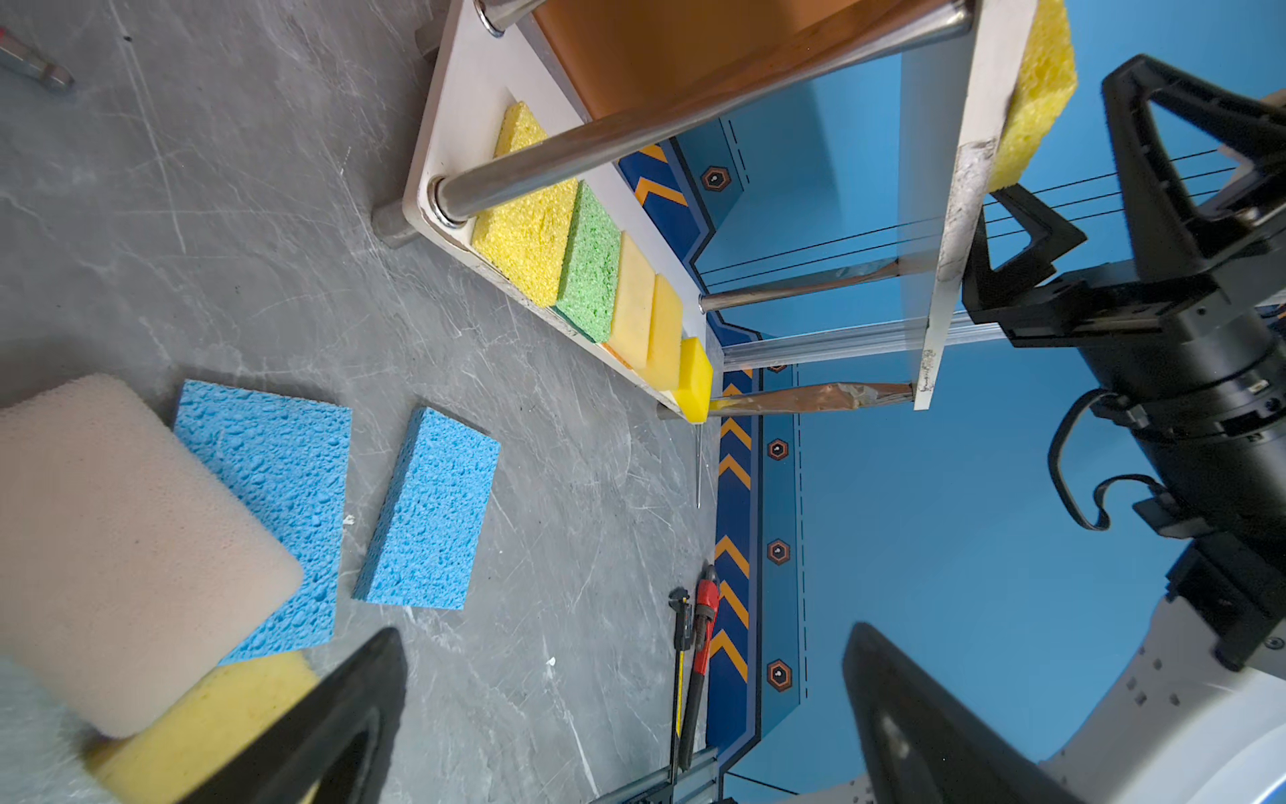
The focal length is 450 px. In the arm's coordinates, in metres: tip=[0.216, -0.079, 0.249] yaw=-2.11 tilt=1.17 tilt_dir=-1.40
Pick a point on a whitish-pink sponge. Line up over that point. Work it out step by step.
Whitish-pink sponge: pixel (119, 551)
Going straight down, the gripper lands at: (217, 571)
Gap right in the picture ≈ -0.027 m
Gap up in the picture ≈ 0.010 m
Picture right, in the arm's axes = (cos(yaw), sin(yaw)) = (cos(-2.11), sin(-2.11)) = (-0.513, -0.858)
Picture up, in the arm's axes = (-sin(yaw), cos(yaw)) = (0.858, -0.513)
Move = gap right × picture right + gap up × picture up = -0.027 × (-0.513, -0.858) + 0.010 × (0.858, -0.513) = (0.022, 0.018) m
Target = tip + move = (0.216, -0.079) + (0.022, 0.018) = (0.238, -0.061) m
Length of the move = √(0.022² + 0.018²) = 0.028 m
Lined up already (within 0.02 m)? 0.028 ≥ 0.02, so no
